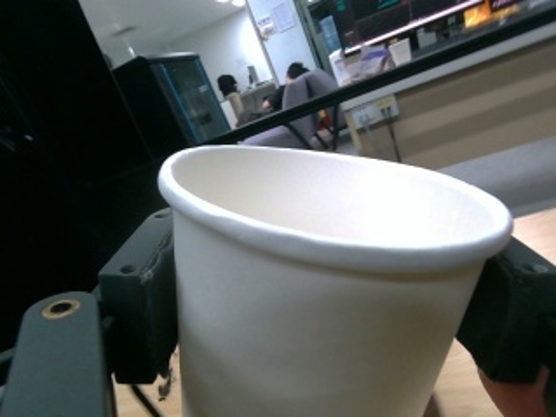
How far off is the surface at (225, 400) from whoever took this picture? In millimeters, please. Roughly 72 millimeters
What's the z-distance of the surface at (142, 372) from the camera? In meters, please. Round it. Roughly 0.07 meters
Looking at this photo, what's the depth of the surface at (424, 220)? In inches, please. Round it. Roughly 4 inches
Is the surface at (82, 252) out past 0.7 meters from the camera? Yep
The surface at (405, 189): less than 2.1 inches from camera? Nope
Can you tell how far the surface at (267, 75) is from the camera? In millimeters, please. Roughly 4840 millimeters
